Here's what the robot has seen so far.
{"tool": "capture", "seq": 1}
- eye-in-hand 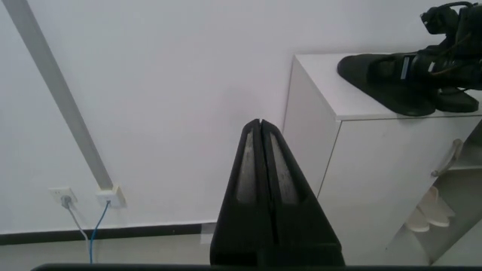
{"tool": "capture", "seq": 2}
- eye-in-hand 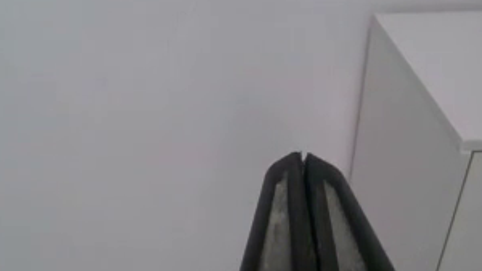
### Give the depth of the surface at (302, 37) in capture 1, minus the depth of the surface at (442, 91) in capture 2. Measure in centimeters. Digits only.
13.3

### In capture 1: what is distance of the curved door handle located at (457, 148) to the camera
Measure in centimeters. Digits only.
42.2

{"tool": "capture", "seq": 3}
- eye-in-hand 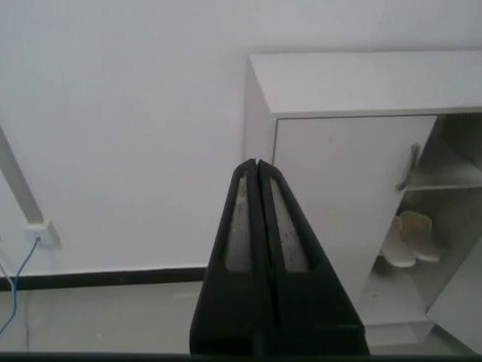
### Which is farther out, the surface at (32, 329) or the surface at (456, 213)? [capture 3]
surface at (32, 329)

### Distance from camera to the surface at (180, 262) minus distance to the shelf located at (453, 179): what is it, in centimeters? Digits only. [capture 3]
33.1

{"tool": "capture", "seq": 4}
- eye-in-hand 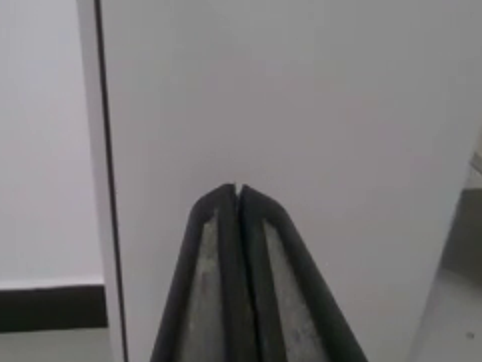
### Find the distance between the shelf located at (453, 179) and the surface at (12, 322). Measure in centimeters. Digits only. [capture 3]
124.2

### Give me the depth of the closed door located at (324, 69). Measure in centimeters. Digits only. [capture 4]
38.4

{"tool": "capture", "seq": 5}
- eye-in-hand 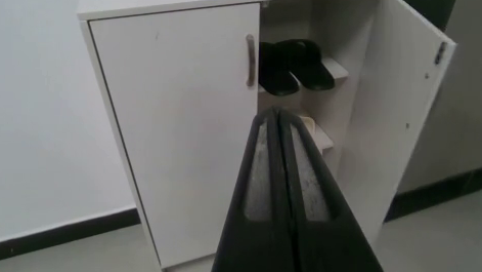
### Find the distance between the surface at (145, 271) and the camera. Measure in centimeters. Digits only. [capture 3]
102.3

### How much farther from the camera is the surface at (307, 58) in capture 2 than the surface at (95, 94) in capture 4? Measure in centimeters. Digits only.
26.2

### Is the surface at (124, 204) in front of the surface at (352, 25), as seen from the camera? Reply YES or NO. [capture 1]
NO.

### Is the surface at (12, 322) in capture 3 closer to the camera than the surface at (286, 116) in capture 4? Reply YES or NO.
NO.

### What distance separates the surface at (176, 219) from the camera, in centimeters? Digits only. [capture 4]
42.1

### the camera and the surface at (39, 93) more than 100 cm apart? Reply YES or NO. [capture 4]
NO.

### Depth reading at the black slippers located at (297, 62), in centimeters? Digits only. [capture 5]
71.4

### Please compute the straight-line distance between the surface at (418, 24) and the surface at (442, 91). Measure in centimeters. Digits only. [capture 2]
15.5

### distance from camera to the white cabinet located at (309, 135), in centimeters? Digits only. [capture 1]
49.7

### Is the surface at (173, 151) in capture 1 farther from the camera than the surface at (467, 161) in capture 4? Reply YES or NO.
YES.

